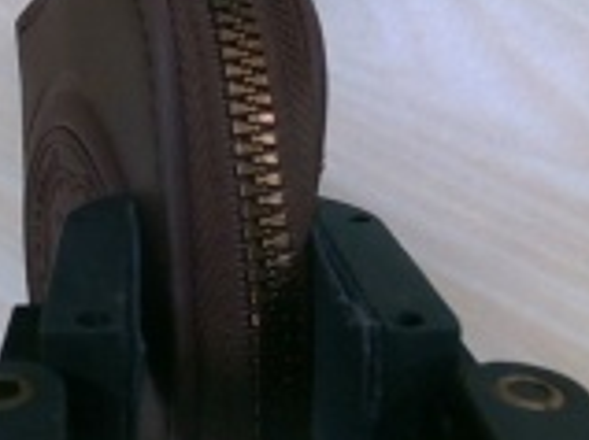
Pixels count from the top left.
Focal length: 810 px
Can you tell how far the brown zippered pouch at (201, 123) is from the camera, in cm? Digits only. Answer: 9.5
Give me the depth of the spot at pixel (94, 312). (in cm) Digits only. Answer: 7.7
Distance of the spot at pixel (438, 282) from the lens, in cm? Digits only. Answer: 24.9
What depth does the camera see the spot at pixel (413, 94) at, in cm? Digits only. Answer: 24.0
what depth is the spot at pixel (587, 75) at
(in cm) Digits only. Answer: 24.2
